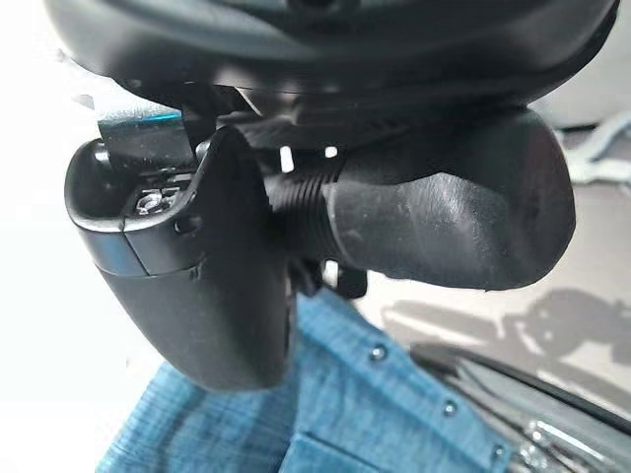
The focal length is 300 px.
Q1. Tell me the distance from the camera to the spot at (273, 343).
A1. 9 cm.

Q2. Depth of the spot at (506, 181) from the viewer?
A2. 7 cm.

Q3. From the spot at (213, 128), how far is the spot at (522, 238)?
A3. 8 cm.

Q4. what depth is the spot at (213, 128) at
A4. 7 cm.

